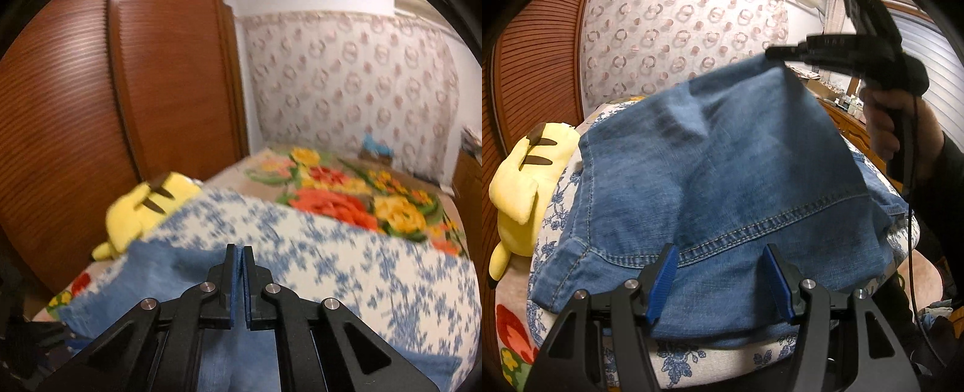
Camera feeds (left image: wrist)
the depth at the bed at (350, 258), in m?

0.250 meters

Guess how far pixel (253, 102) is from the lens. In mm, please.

2051 millimeters

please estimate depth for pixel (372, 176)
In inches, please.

37.9 inches

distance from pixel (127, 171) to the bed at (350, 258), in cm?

85.2 centimeters

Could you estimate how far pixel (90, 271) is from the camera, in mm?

514 millimeters

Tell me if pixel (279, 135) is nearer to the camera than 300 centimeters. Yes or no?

yes

